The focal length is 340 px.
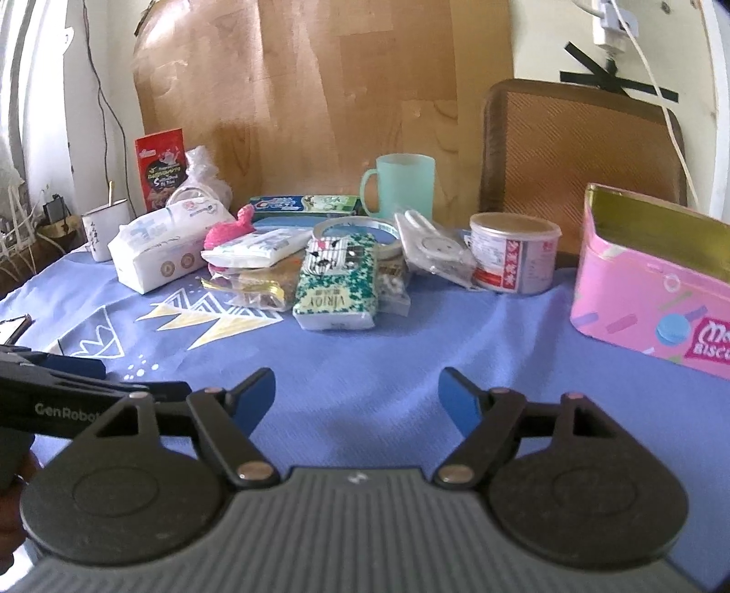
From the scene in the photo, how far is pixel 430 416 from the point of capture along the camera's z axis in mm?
161

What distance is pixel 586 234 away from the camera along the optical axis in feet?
0.73

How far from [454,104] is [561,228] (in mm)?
245

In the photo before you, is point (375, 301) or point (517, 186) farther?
point (517, 186)

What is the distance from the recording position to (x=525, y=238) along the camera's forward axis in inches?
9.65

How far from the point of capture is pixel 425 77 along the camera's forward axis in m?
0.43

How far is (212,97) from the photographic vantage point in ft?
1.78

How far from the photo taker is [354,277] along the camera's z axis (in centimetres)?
24.0

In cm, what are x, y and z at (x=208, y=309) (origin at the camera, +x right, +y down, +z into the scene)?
(-13.0, 1.4, 28.1)

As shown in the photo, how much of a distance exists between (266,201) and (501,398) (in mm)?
540

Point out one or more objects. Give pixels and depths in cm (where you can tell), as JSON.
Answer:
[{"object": "green tissue pack", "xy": [337, 283], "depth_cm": 24.0}, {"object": "open pink biscuit tin", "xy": [648, 296]}, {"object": "phone", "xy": [13, 326]}]

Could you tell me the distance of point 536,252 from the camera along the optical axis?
24.8 centimetres

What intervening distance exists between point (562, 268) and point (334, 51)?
0.47 metres

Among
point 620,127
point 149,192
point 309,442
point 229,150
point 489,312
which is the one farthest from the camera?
point 229,150

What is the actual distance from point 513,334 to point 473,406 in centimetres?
13.9

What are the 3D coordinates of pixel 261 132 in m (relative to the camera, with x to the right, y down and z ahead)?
(-0.172, -0.296, 0.559)

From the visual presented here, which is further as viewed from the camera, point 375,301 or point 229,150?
point 229,150

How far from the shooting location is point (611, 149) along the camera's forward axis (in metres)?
0.36
